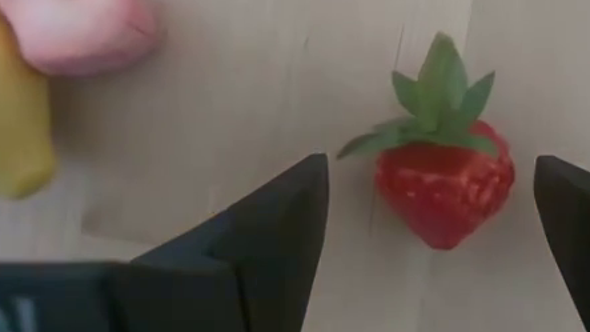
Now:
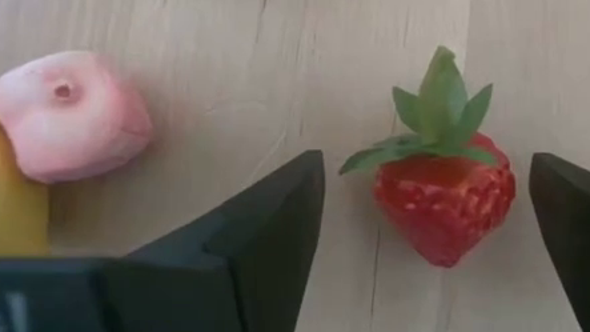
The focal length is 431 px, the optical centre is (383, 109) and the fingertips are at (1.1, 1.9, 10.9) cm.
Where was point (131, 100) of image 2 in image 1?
out of view
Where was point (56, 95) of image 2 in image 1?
out of view
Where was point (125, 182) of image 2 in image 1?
[129, 84]
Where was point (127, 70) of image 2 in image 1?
out of view
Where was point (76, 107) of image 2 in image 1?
out of view
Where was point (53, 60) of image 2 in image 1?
out of view
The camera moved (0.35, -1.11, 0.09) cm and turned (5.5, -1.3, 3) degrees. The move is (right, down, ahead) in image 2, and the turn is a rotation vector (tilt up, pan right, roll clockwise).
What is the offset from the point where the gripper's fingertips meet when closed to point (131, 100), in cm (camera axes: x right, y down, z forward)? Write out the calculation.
In image 1: out of view, so can't triangulate
Estimated depth ≈ 9.8 cm
Right of the camera = (x - centre x) · depth / focal length = (131 - 383) · 9.8 / 431 = -5.7 cm
Down from the camera = (y - centre y) · depth / focal length = (100 - 109) · 9.8 / 431 = -0.2 cm
Offset = (right, down, depth) - fingertips = (-5.7, -0.2, 9.8) - (1.1, 1.9, 10.9) = (-6.8, -2.1, -1.1) cm
Is that point where the fingertips would close? no
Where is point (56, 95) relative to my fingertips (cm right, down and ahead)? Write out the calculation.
In image 1: out of view, so can't triangulate
Estimated depth ≈ 9.0 cm
Right of the camera = (x - centre x) · depth / focal length = (56 - 383) · 9.0 / 431 = -6.8 cm
Down from the camera = (y - centre y) · depth / focal length = (95 - 109) · 9.0 / 431 = -0.3 cm
Offset = (right, down, depth) - fingertips = (-6.8, -0.3, 9.0) - (1.1, 1.9, 10.9) = (-7.9, -2.2, -1.9) cm
Is that point where the fingertips would close? no
